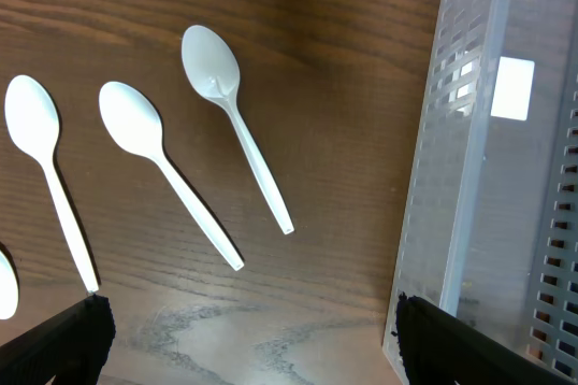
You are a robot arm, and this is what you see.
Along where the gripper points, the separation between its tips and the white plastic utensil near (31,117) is 18 centimeters.
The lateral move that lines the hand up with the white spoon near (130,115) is 9 centimeters to the left.
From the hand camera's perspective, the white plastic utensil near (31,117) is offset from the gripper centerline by 1 centimeter up.
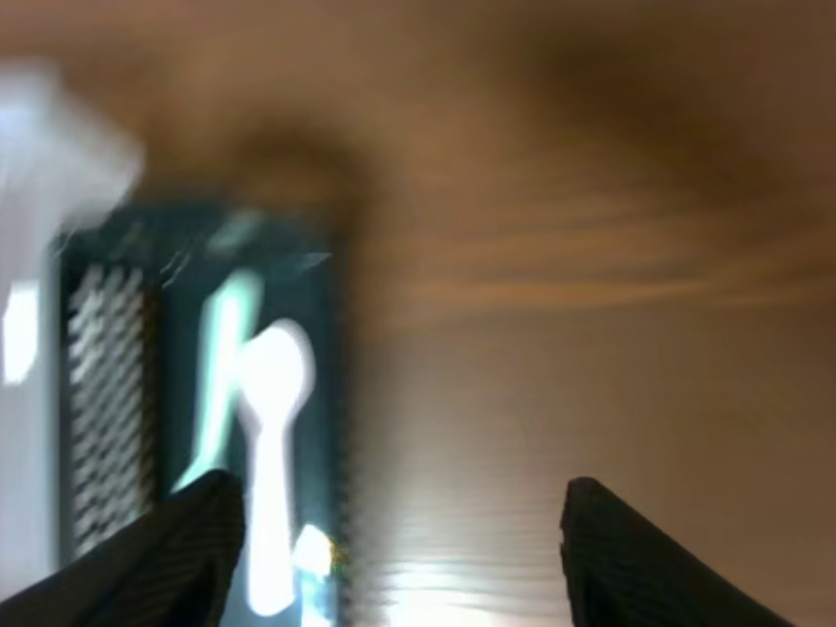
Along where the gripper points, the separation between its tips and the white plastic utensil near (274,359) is 22 centimeters.
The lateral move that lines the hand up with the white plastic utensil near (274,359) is 7 centimeters to the left.
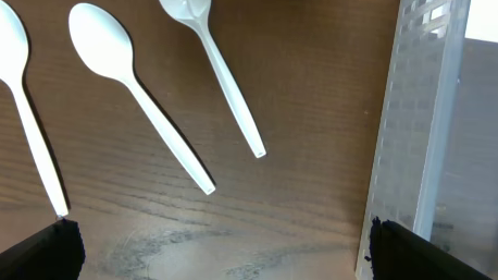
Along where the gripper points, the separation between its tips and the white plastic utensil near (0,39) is 18 centimeters.
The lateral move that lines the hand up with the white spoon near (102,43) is 9 centimeters to the left.
